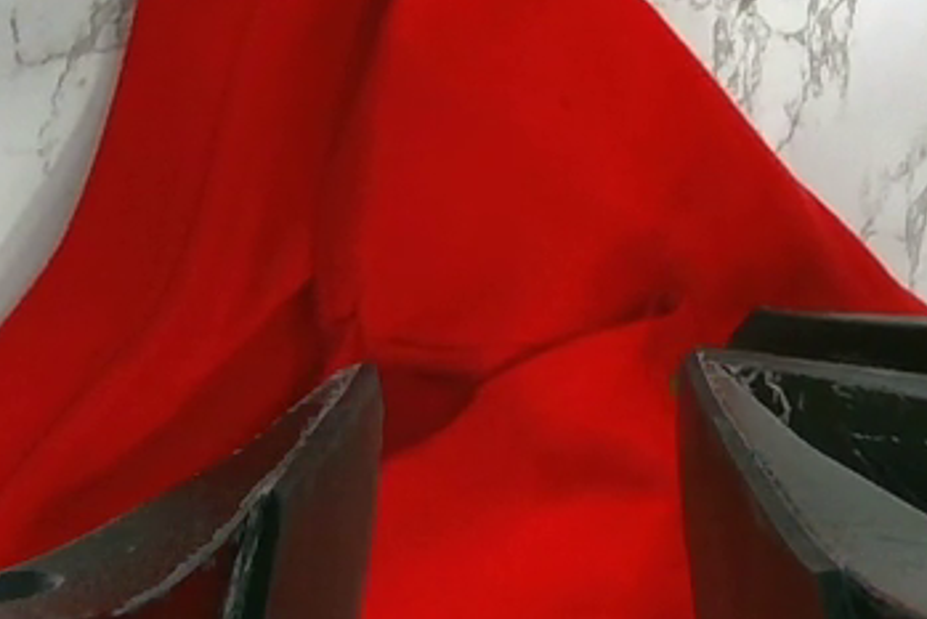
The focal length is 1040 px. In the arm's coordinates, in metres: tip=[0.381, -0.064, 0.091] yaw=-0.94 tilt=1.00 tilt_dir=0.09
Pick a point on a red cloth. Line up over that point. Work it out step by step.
Red cloth: pixel (410, 139)
Spot straight below the gripper: (301, 335)
Offset right in the picture ~ 0.022 m
Offset up in the picture ~ 0.038 m
Picture right, in the arm's axes = (cos(yaw), sin(yaw)) = (cos(-0.94), sin(-0.94)) = (0.590, -0.808)
Picture up, in the arm's axes = (-sin(yaw), cos(yaw)) = (0.808, 0.590)
Move = offset right * picture right + offset up * picture up = 0.022 * (0.590, -0.808) + 0.038 * (0.808, 0.590) = (0.044, 0.005) m
New position = tip + move = (0.381, -0.064) + (0.044, 0.005) = (0.425, -0.059) m
Length of the move = sqrt(0.044**2 + 0.005**2) = 0.044 m
Lined up before moving (within 0.02 m)? 0.044 >= 0.02, so no
